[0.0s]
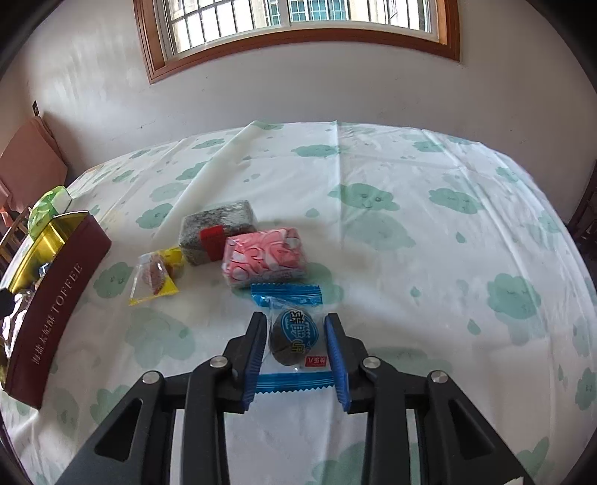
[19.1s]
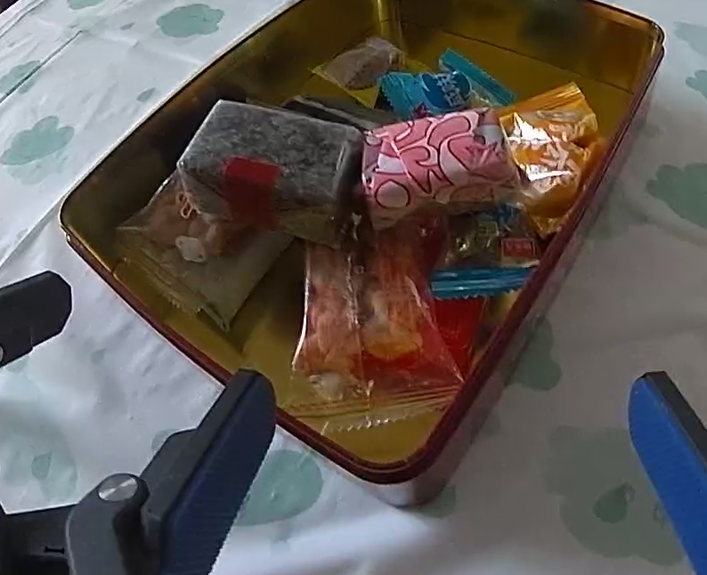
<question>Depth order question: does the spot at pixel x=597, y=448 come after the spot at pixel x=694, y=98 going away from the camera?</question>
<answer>no</answer>
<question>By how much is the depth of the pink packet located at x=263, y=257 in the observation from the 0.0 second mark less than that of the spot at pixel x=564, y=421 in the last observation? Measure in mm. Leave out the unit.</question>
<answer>37</answer>
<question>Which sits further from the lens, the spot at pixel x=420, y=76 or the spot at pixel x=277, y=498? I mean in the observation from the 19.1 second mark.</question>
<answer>spot at pixel x=420, y=76</answer>
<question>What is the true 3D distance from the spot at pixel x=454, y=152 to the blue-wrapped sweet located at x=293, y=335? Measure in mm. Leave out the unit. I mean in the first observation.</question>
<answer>375</answer>
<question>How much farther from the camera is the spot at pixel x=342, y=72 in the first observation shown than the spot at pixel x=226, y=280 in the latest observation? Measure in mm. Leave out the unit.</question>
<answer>527</answer>
